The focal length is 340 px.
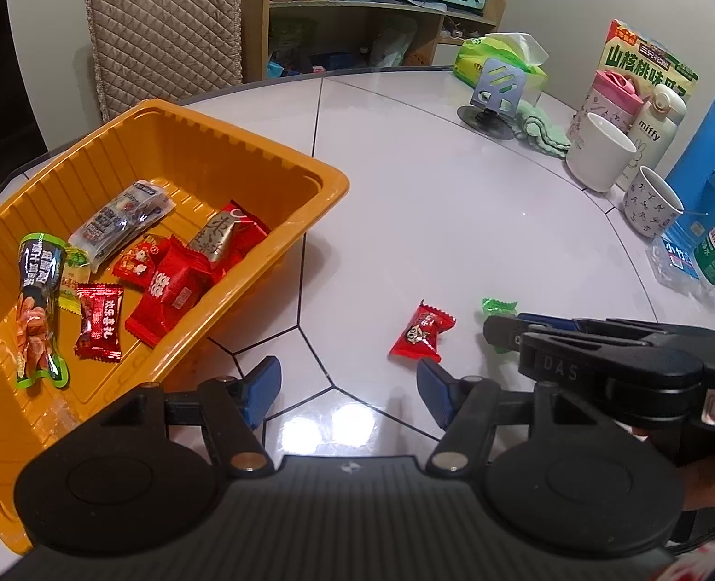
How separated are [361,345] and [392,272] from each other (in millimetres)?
62

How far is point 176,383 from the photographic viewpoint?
0.174m

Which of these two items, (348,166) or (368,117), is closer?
(348,166)

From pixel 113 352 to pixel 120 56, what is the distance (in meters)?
0.894

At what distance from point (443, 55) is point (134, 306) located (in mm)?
1221

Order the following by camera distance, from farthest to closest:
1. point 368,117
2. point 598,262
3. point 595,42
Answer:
point 595,42
point 368,117
point 598,262

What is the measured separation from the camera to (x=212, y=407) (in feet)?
0.266

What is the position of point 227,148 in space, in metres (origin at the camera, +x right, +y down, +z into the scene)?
(-0.091, -0.099, 0.213)

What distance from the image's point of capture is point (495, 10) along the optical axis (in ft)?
2.933

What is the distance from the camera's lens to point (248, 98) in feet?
1.206

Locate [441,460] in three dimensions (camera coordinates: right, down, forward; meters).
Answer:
(0.017, 0.034, 0.062)

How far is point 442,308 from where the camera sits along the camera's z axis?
0.236 meters

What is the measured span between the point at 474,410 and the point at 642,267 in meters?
0.393

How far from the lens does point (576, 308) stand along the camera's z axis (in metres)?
0.255

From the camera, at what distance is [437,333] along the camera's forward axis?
206 millimetres

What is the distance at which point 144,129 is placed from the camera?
22.9 cm

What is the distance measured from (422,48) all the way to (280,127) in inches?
37.45

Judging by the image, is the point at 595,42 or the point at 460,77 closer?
the point at 460,77

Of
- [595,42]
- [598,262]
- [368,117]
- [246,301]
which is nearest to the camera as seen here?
[246,301]

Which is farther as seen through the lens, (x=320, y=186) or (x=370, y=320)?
(x=370, y=320)

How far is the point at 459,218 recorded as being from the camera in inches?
11.49

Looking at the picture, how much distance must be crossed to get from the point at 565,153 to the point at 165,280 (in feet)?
1.660

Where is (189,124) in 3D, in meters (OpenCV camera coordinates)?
(-0.127, -0.126, 0.217)
